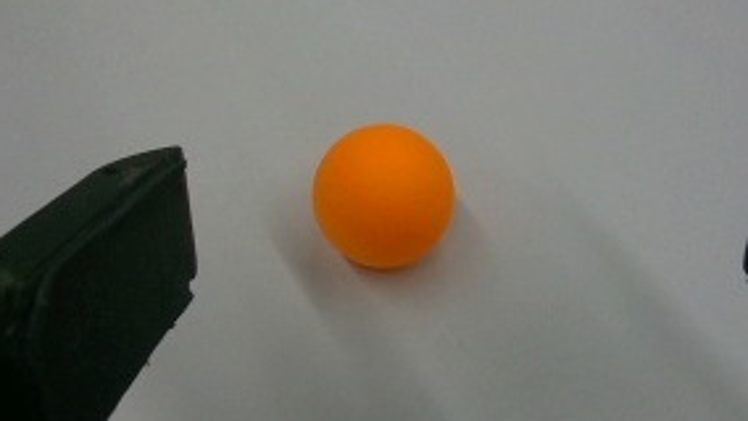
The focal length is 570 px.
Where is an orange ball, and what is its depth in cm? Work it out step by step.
Pixel: (385, 198)
Edges: (333, 145), (434, 245)
Span in pixels = √((434 − 333)² + (245 − 145)²) = 142 px
Physical span ≈ 3.8 cm
Distance = focal length × physical span / span in pixels = 570 × 3.8 / 142 = 15.3 cm
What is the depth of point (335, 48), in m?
0.220
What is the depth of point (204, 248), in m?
0.166
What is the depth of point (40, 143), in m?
0.178
